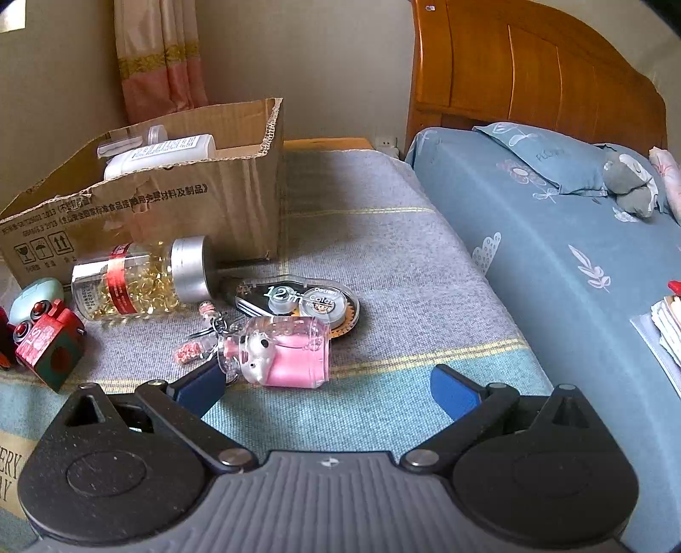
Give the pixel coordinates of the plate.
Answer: I don't see the plate anywhere in the frame.
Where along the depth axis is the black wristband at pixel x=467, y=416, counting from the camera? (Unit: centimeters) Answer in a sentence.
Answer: I can't find the black wristband in this picture.
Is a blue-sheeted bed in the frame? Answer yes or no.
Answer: Yes
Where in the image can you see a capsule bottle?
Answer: x=136, y=281
